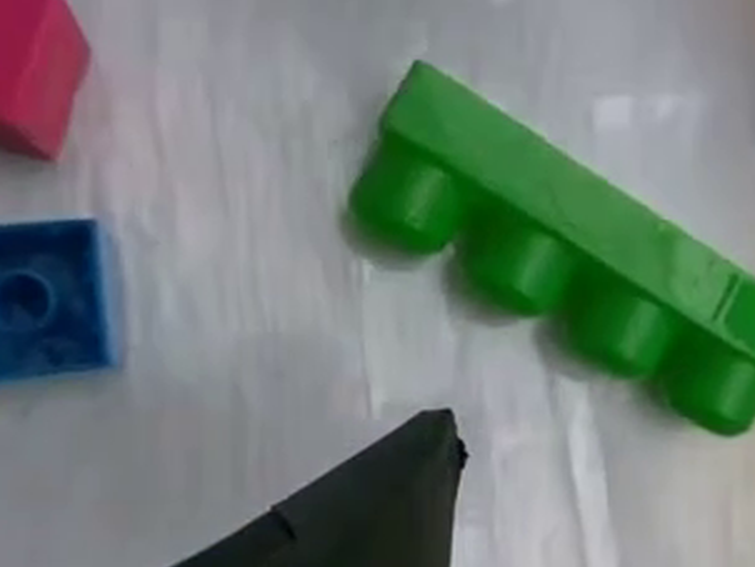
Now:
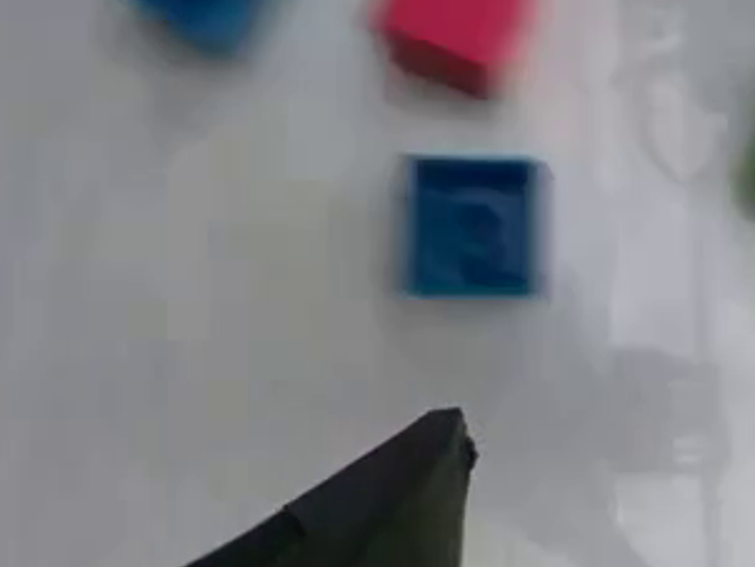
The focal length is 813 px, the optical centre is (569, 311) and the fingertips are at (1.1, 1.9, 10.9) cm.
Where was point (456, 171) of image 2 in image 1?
out of view
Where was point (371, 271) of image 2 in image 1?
out of view
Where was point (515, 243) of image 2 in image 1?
[75, 313]
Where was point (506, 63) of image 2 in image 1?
[47, 118]
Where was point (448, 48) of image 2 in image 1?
out of view
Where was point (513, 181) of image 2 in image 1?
[71, 246]
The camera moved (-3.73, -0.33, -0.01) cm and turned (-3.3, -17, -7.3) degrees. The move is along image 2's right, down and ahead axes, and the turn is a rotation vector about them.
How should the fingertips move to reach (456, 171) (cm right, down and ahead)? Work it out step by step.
In image 1: out of view, so can't triangulate
Depth by eye ≈ 18.6 cm
Right of the camera = (x − centre x) × depth / focal length = (456 − 569) × 18.6 / 813 = -2.6 cm
Down from the camera = (y − centre y) × depth / focal length = (171 − 311) × 18.6 / 813 = -3.2 cm
From the fingertips = (right, down, depth) − fingertips = (-2.6, -3.2, 18.6) − (1.1, 1.9, 10.9) = (-3.7, -5.1, 7.7) cm
Would the fingertips close on that exact spot? no
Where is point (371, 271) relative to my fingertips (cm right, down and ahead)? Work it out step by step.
In image 1: out of view, so can't triangulate
Depth by eye ≈ 20.7 cm
Right of the camera = (x − centre x) × depth / focal length = (371 − 569) × 20.7 / 813 = -5.0 cm
Down from the camera = (y − centre y) × depth / focal length = (271 − 311) × 20.7 / 813 = -1.0 cm
From the fingertips = (right, down, depth) − fingertips = (-5.0, -1.0, 20.7) − (1.1, 1.9, 10.9) = (-6.1, -2.9, 9.8) cm
Would the fingertips close on that exact spot? no
